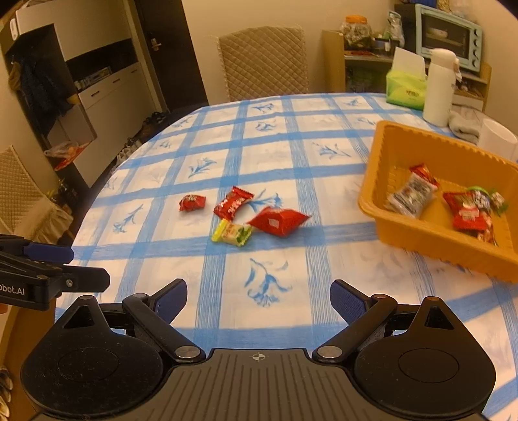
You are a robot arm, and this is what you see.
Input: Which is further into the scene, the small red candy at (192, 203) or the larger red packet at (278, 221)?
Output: small red candy
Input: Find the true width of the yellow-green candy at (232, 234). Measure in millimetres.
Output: 25
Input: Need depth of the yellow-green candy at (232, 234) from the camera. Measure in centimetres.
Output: 27.8
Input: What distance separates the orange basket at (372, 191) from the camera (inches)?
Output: 8.4
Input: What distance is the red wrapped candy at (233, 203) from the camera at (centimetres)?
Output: 30.9
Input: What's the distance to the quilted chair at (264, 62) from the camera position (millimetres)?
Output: 1013
